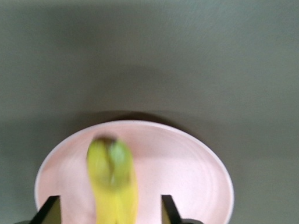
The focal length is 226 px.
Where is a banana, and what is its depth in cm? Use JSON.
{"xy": [112, 196], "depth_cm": 20.4}
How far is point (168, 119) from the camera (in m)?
0.214
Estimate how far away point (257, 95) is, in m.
0.198
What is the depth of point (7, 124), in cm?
22.8
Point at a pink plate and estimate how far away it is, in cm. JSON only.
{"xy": [188, 172], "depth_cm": 22.7}
